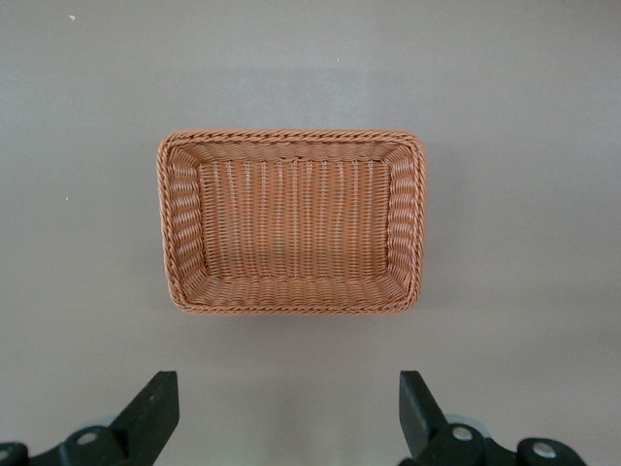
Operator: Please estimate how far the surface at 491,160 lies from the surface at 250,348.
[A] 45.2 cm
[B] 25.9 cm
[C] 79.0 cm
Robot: A
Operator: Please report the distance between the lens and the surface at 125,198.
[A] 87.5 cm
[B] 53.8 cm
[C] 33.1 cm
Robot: B
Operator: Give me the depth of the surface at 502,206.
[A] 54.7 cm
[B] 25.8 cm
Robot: A
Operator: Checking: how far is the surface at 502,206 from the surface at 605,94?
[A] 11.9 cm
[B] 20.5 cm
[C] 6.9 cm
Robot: B
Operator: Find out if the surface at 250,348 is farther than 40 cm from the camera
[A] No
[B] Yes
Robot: B
